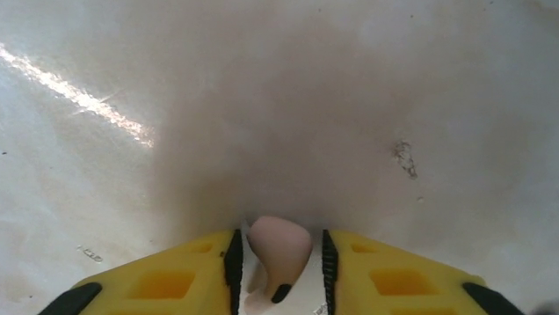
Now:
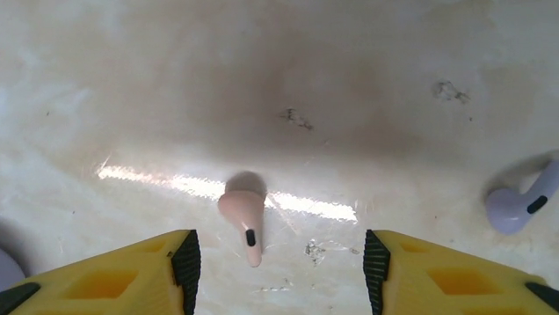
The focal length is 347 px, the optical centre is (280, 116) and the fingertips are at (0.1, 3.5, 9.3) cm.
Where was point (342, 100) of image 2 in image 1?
[468, 159]
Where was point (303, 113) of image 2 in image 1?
[416, 155]
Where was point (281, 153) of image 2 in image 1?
[362, 192]
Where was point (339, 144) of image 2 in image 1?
[433, 208]
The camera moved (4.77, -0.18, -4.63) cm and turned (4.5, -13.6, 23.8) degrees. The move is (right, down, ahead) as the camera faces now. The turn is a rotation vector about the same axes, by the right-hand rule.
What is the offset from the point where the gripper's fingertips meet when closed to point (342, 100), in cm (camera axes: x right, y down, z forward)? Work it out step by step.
Same point in image 1: (468, 159)
Lens distortion: small
Corrected for the turn = (468, 159) rotated by (-4.5, 13.6, -23.8) degrees = (600, 82)
Disparity in x = 600 - 342 = 258 px
Pixels from centre = 600 - 280 = 320 px
Depth = (focal length * move right - pixels from centre * move ahead) / disparity = (347 * 4.77 - 320 * (-4.63)) / 258 = (1655.19 - (-1481.6)) / 258 = 3136.79 / 258 = 12.2 cm
Right of the camera = (x - centre x) * depth / focal length = (342 - 280) * 12.2 / 347 = 2.2 cm
Down from the camera = (y - centre y) * depth / focal length = (100 - 116) * 12.2 / 347 = -0.6 cm
Offset = (right, down, depth) - fingertips = (2.2, -0.6, 12.2) - (0.1, 3.5, 9.3) = (2.1, -4.1, 2.9) cm
Would the fingertips close on that exact spot? no
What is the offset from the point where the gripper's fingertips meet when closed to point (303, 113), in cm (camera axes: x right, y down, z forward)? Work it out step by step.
Same point in image 1: (416, 155)
Lens distortion: small
Corrected for the turn = (416, 155) rotated by (-4.5, 13.6, -23.8) degrees = (533, 104)
Disparity in x = 533 - 303 = 230 px
Pixels from centre = 533 - 280 = 253 px
Depth = (focal length * move right - pixels from centre * move ahead) / disparity = (347 * 4.77 - 253 * (-4.63)) / 230 = (1655.19 - (-1171.39)) / 230 = 2826.58 / 230 = 12.3 cm
Right of the camera = (x - centre x) * depth / focal length = (303 - 280) * 12.3 / 347 = 0.8 cm
Down from the camera = (y - centre y) * depth / focal length = (113 - 116) * 12.3 / 347 = -0.1 cm
Offset = (right, down, depth) - fingertips = (0.8, -0.1, 12.3) - (0.1, 3.5, 9.3) = (0.7, -3.6, 3.0) cm
Would the fingertips close on that exact spot? no
